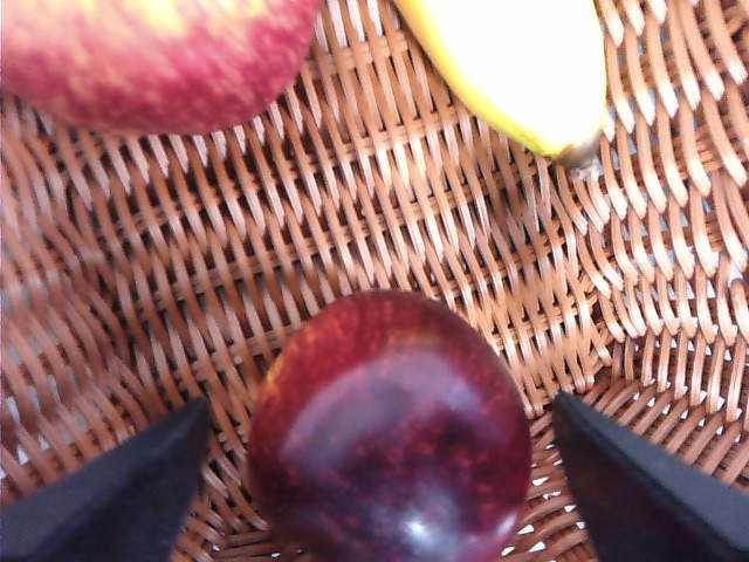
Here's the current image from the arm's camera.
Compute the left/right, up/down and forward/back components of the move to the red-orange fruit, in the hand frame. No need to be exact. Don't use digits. left four centimetres, up seven centimetres, back one centimetre
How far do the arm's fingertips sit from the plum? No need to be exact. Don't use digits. three centimetres
